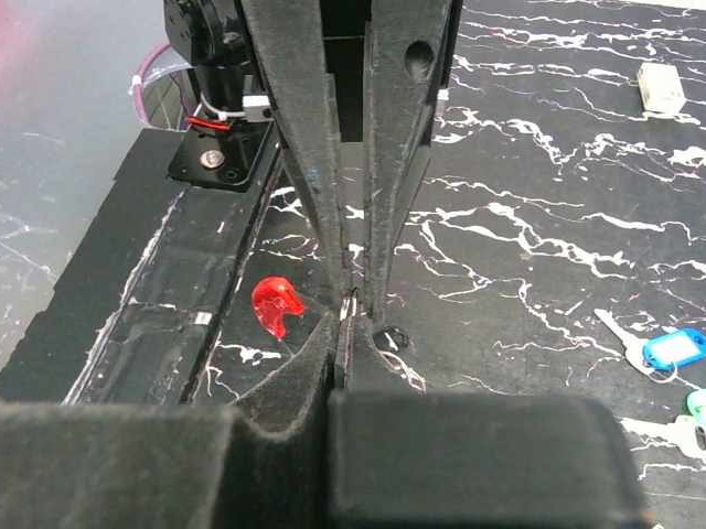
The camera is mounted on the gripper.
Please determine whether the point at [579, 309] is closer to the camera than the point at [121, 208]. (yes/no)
yes

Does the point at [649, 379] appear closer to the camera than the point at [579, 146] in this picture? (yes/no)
yes

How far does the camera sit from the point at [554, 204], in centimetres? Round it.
38 centimetres

